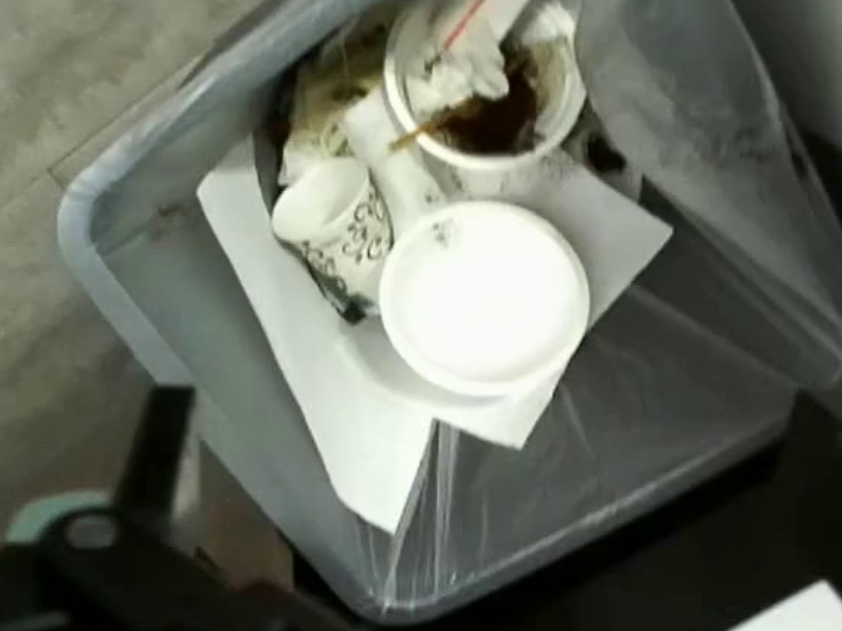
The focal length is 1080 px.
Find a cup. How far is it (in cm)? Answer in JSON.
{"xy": [331, 223], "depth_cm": 85.1}
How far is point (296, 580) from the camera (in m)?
0.750
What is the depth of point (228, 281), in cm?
77.9
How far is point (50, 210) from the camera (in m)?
1.208
